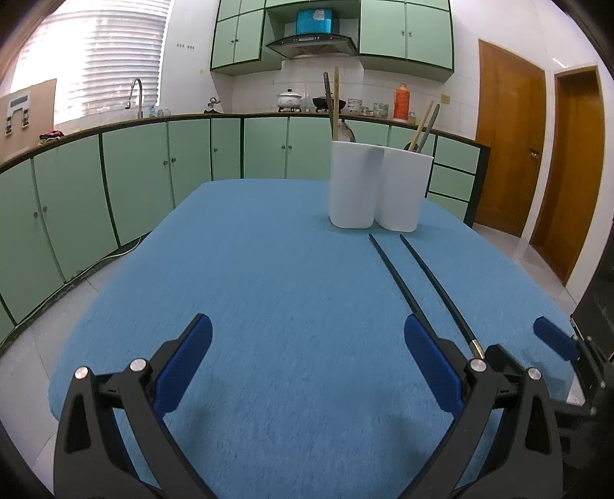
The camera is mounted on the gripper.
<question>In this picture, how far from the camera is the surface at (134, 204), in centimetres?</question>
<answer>Depth: 112.4 centimetres.</answer>
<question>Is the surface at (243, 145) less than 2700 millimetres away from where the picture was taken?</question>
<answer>Yes.</answer>
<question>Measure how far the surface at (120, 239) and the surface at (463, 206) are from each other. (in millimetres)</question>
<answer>Roughly 2439 millimetres in a straight line.</answer>
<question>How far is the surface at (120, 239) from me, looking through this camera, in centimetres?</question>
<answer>The camera is 107.8 centimetres from the surface at (120, 239).</answer>
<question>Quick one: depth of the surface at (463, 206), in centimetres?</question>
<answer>It's about 158.4 centimetres away.</answer>
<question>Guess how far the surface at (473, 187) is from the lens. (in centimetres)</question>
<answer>148.3 centimetres from the camera.</answer>
